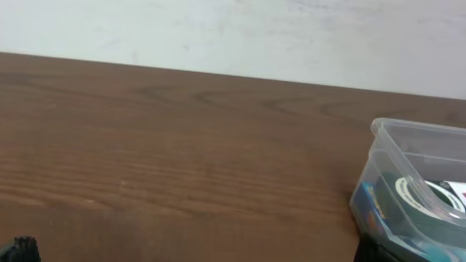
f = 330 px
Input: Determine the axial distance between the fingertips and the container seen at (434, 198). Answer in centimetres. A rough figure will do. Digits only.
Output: 12
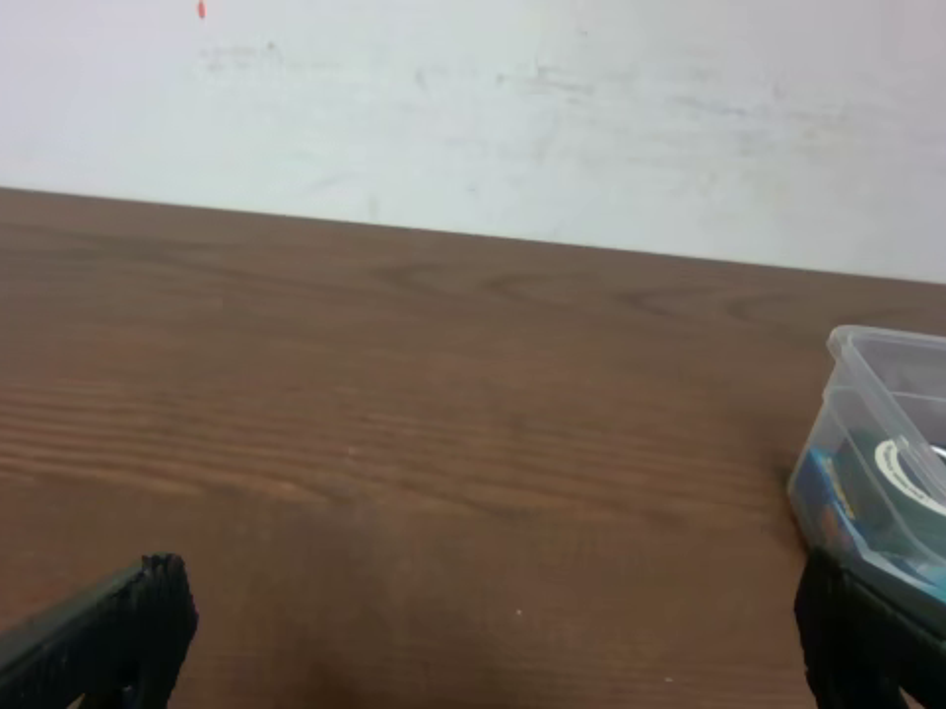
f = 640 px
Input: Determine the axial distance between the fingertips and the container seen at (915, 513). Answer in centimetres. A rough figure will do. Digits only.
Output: 14
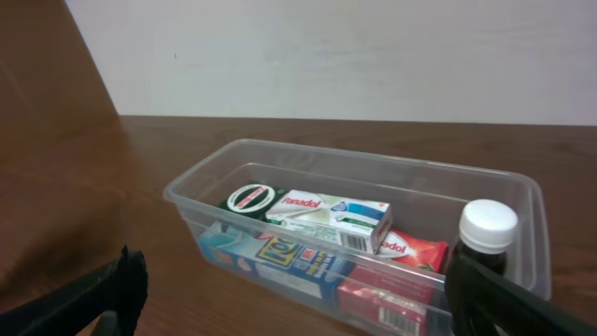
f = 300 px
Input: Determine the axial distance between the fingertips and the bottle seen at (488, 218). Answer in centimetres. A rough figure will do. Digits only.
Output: 9
